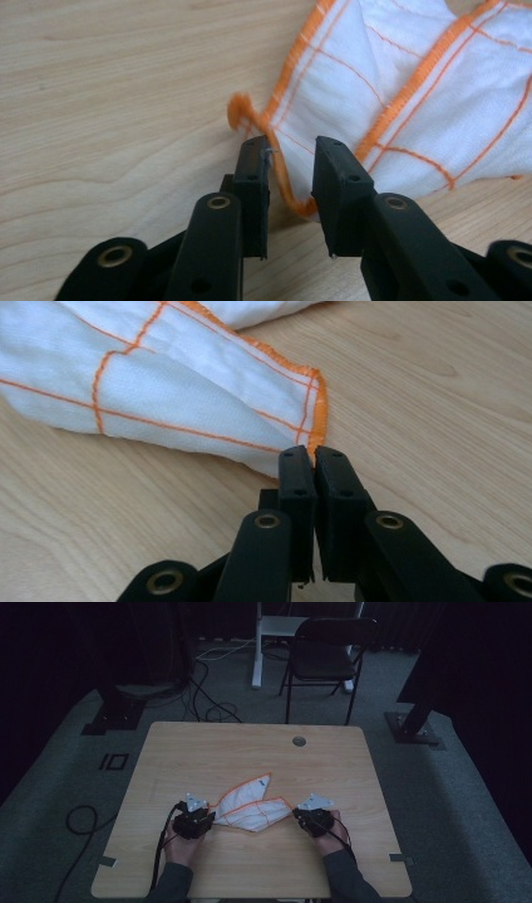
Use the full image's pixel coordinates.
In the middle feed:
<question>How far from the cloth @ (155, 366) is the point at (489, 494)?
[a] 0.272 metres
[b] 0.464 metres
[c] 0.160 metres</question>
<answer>c</answer>
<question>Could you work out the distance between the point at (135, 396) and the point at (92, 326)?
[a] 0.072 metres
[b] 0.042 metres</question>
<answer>b</answer>
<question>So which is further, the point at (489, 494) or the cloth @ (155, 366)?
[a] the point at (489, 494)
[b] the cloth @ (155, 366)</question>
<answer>a</answer>
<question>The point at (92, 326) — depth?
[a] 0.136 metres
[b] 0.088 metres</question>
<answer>a</answer>
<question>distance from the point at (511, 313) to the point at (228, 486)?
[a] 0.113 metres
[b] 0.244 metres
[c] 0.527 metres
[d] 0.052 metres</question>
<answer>b</answer>
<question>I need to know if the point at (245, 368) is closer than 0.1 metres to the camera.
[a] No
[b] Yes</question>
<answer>a</answer>
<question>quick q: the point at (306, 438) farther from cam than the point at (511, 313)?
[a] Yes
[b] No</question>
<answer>b</answer>
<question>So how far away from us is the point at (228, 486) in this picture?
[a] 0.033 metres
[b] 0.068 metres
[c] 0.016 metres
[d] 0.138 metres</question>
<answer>d</answer>
